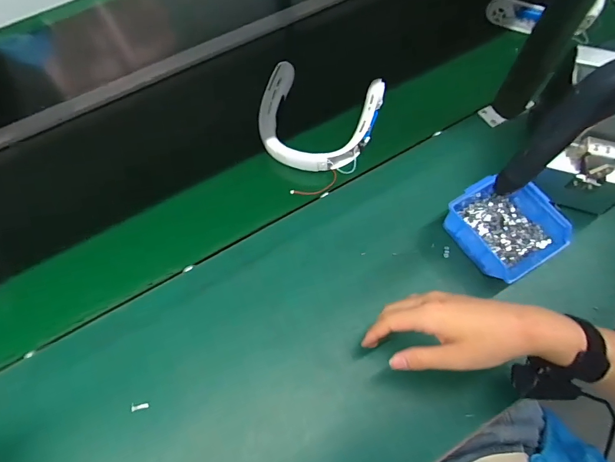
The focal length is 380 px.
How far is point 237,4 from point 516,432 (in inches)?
59.57

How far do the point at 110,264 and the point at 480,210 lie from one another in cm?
58.9

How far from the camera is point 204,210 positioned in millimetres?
623

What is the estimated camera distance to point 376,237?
0.600 m

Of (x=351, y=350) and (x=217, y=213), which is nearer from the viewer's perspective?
(x=351, y=350)

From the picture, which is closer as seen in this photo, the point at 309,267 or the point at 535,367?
the point at 535,367

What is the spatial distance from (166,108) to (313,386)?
0.677 m

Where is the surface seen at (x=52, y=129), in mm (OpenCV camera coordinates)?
(-524, -209, 779)

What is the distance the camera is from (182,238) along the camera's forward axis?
615 millimetres

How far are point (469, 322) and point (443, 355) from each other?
0.046m

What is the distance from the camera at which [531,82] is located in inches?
26.20

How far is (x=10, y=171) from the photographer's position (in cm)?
77.3

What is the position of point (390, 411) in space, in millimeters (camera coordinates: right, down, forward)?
(117, 253, 533)

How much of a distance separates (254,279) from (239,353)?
0.115 meters

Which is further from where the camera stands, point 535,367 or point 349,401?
point 349,401

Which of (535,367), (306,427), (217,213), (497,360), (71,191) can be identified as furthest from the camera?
(71,191)

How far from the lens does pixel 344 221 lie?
61.2 cm

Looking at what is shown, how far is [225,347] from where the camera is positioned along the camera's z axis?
586mm

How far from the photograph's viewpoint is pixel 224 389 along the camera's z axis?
1.821 feet

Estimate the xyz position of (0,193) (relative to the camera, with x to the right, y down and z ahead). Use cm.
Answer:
(-62.5, -7.6, 77.2)

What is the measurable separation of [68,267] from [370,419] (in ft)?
1.642

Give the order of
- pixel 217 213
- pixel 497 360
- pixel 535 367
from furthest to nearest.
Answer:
pixel 217 213 > pixel 535 367 > pixel 497 360

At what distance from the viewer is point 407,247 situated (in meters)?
0.592
